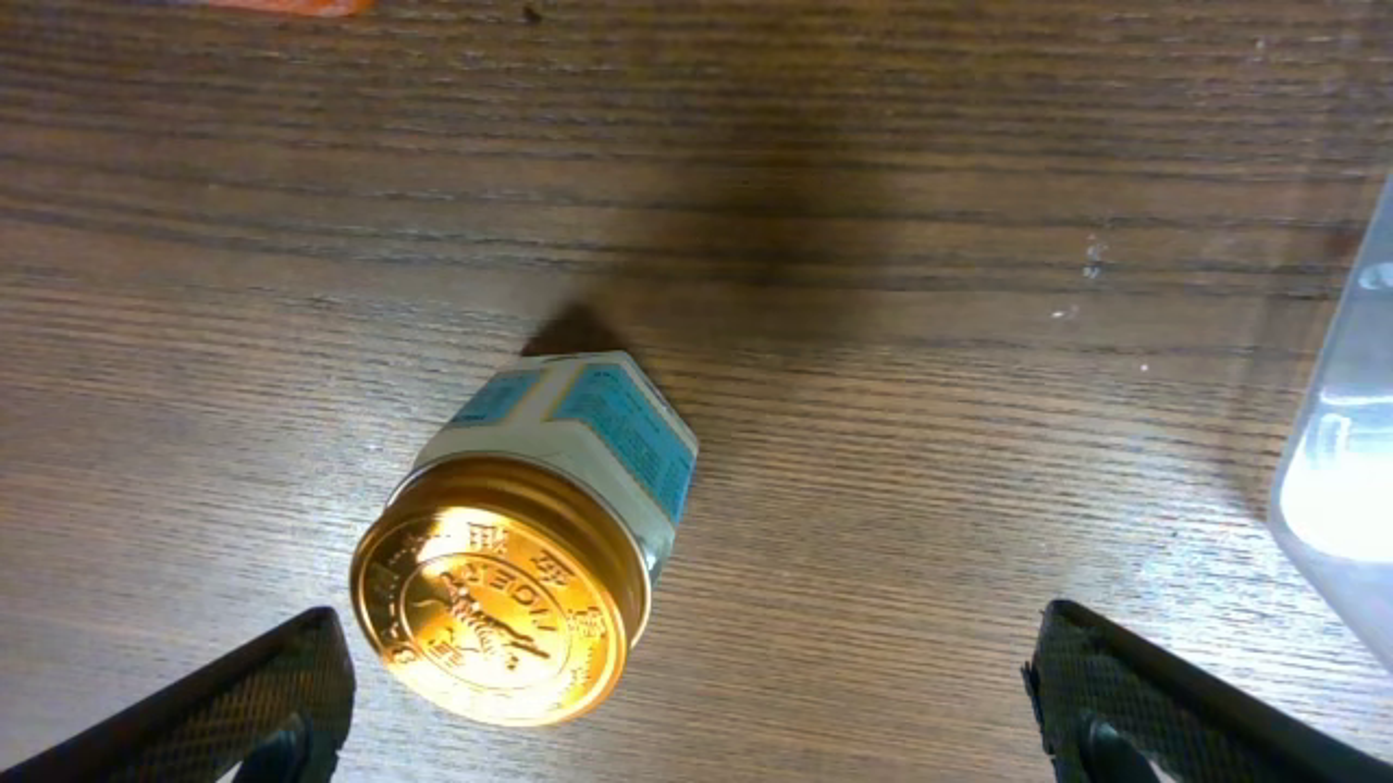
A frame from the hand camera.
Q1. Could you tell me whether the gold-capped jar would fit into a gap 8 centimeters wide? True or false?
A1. true

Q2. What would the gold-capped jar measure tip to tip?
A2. roughly 6.1 centimeters

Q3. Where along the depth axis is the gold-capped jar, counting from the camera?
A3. roughly 8.8 centimeters

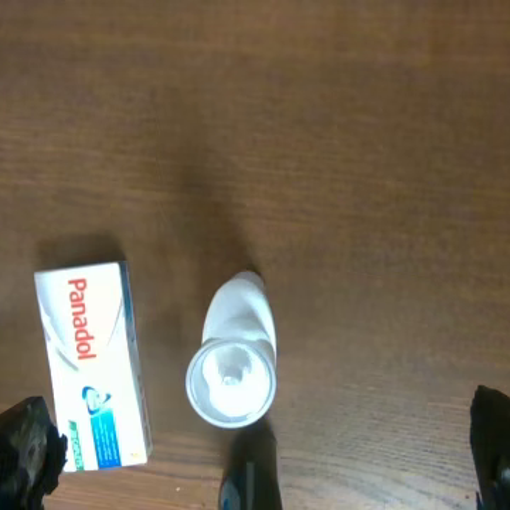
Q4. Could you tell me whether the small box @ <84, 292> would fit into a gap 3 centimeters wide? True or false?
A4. false

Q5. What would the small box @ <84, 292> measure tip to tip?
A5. roughly 12.0 centimeters

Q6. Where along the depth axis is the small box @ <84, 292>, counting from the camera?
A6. roughly 26.8 centimeters

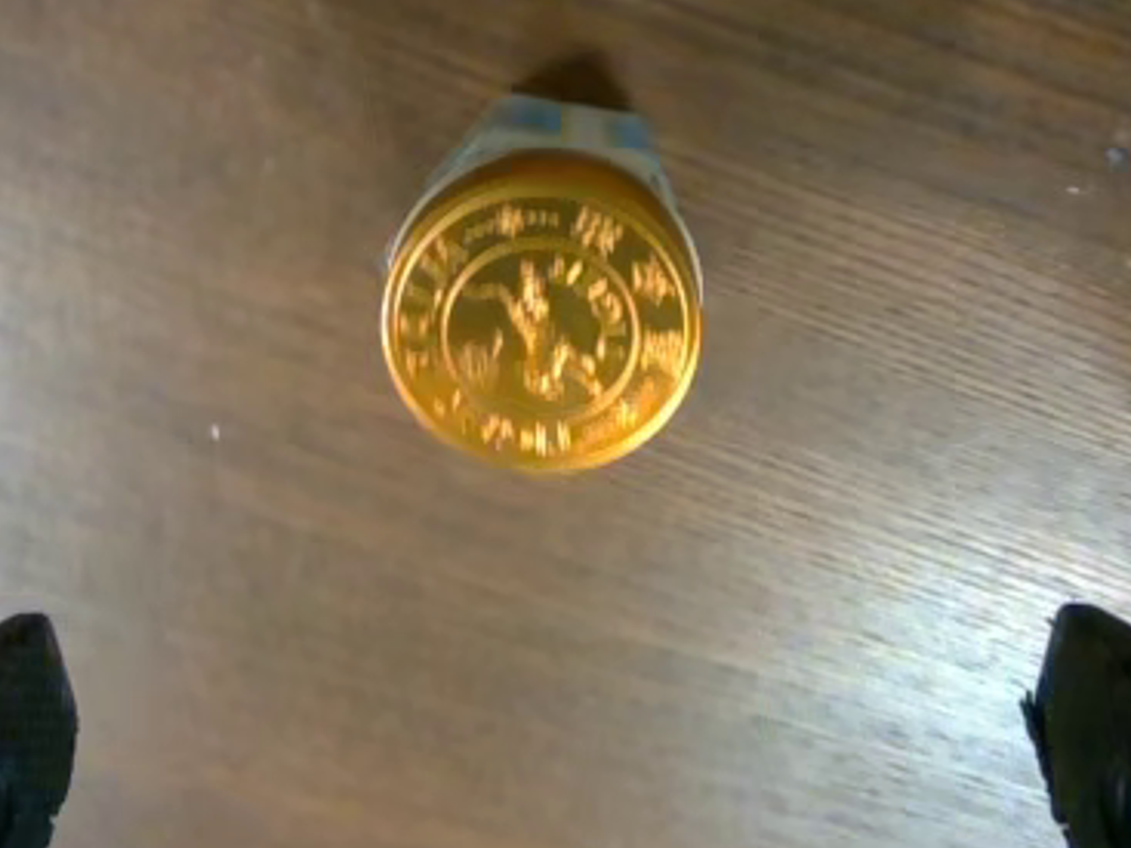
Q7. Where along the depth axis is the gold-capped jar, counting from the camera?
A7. roughly 12.0 centimeters

